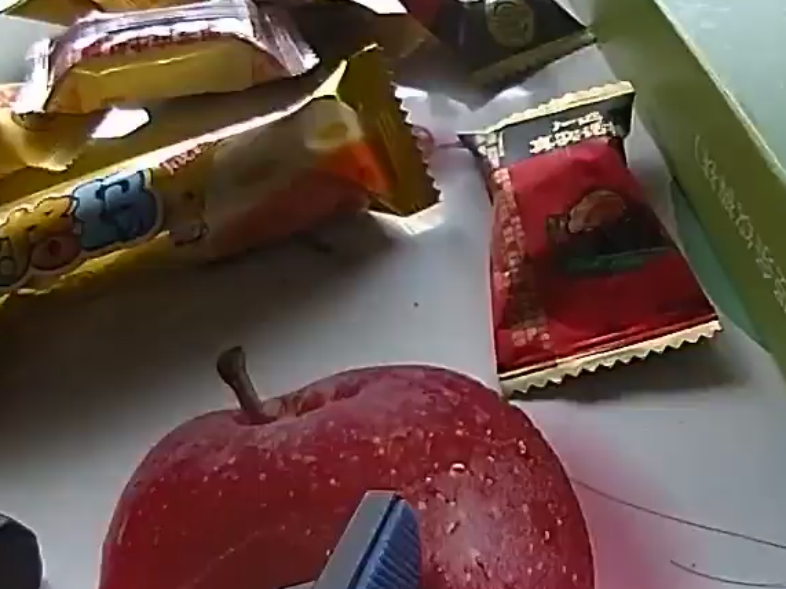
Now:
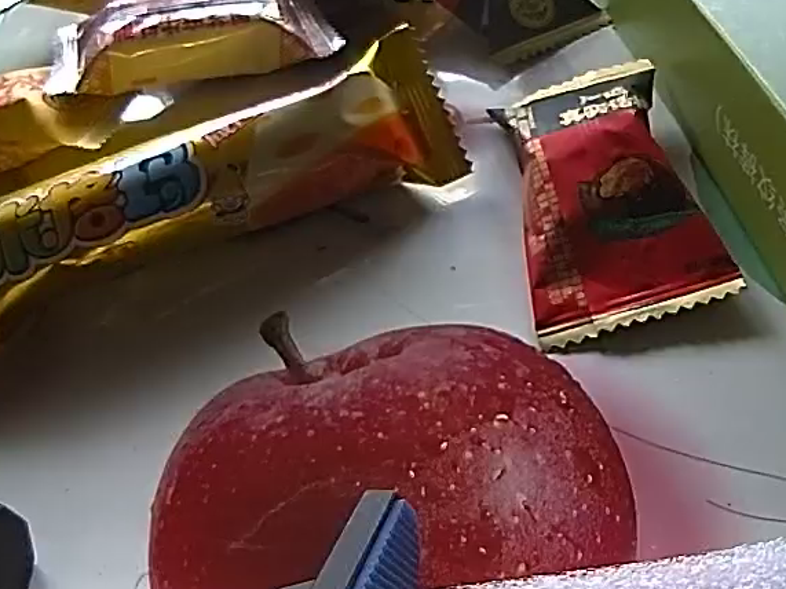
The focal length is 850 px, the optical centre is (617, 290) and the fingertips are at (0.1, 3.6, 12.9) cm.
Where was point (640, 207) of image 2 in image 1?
[611, 242]
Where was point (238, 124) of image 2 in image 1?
[197, 150]
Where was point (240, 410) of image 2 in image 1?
[192, 449]
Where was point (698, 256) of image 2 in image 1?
[671, 296]
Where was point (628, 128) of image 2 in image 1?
[600, 158]
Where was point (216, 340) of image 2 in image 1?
[172, 375]
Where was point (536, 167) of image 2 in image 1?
[503, 198]
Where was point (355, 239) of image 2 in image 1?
[317, 271]
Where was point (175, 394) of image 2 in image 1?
[129, 430]
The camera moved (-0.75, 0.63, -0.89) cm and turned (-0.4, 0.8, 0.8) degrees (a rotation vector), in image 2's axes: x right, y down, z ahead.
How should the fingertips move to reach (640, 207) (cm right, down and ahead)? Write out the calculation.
In image 1: (611, 242)
Lens distortion: small
Without the rotation = (611, 242) rotated by (0.4, -0.8, -0.8) degrees = (598, 236)
Parallax in x = 598 - 640 = -42 px
Pixels from centre = 598 - 617 = -19 px
Depth = (focal length * move right - pixels from centre * move ahead) / parallax = (850 * (-0.75) - (-19) * (-0.89)) / (-42) = (-637.5 - 16.91) / (-42) = -654.41 / (-42) = 15.6 cm
Right of the camera = (x - centre x) * depth / focal length = (640 - 617) * 15.6 / 850 = 0.4 cm
Down from the camera = (y - centre y) * depth / focal length = (207 - 290) * 15.6 / 850 = -1.5 cm
From the fingertips = (right, down, depth) - fingertips = (0.4, -1.5, 15.6) - (0.1, 3.6, 12.9) = (0.3, -5.1, 2.7) cm
Between the fingers? no
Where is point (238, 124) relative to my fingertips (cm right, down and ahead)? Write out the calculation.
In image 1: (197, 150)
Lens distortion: too large to triangulate
Estimated depth ~ 15.4 cm
Right of the camera ~ -7.5 cm
Down from the camera ~ -3.3 cm
From the fingertips = (right, down, depth) - fingertips = (-7.5, -3.3, 15.4) - (0.1, 3.6, 12.9) = (-7.6, -6.9, 2.5) cm
Between the fingers? no
